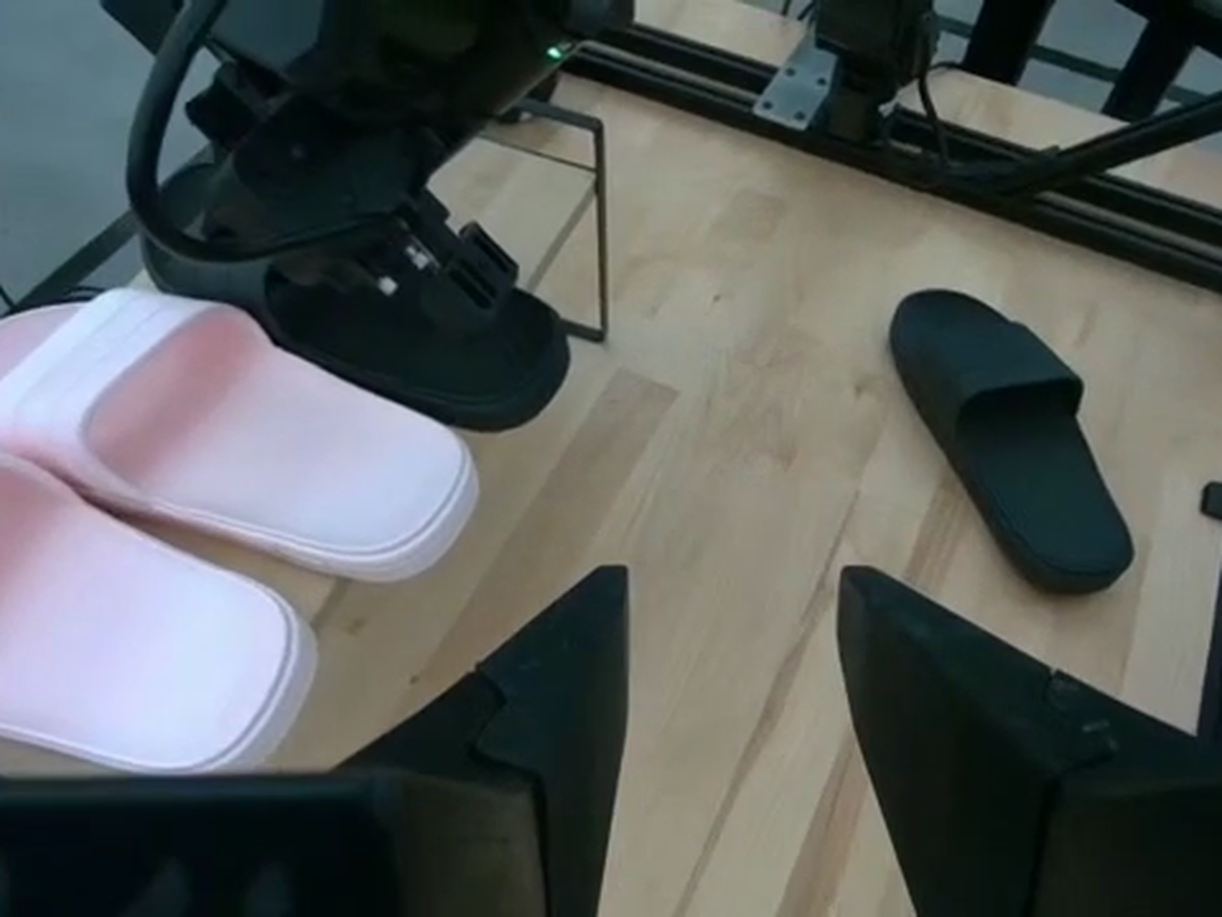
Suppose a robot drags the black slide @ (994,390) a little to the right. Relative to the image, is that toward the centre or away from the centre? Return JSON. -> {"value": "away from the centre"}
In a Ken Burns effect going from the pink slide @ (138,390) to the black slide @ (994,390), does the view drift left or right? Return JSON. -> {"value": "right"}
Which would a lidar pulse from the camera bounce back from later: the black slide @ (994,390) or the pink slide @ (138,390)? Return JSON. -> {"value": "the black slide"}
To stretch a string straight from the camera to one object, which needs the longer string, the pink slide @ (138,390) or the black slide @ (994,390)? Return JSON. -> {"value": "the black slide"}
